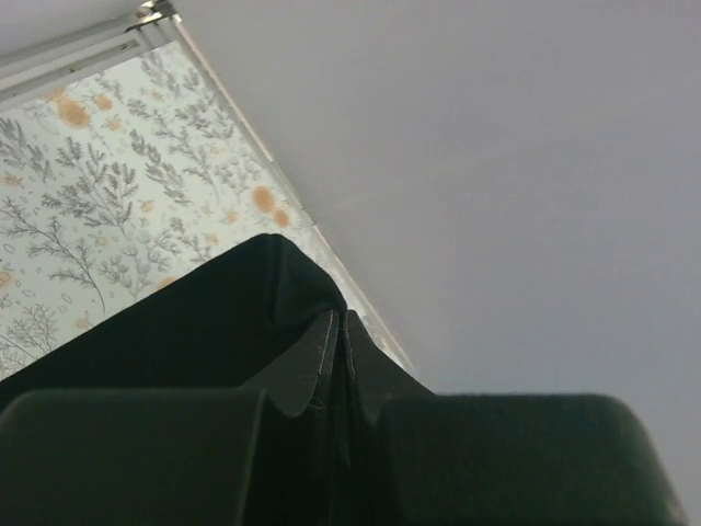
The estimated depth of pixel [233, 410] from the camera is 3.4 cm.
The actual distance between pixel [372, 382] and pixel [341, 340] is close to 3.3 cm.
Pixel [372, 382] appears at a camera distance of 8.3 cm.
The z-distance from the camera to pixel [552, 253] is 56.5 cm.
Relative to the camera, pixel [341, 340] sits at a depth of 11.5 cm.
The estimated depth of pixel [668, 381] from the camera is 61.1 cm.
